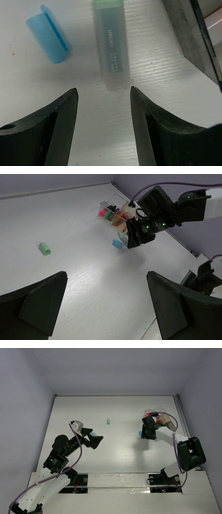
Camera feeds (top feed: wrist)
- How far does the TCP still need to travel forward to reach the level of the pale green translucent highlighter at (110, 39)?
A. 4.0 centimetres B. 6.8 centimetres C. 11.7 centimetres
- A
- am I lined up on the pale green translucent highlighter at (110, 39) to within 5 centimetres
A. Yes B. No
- A
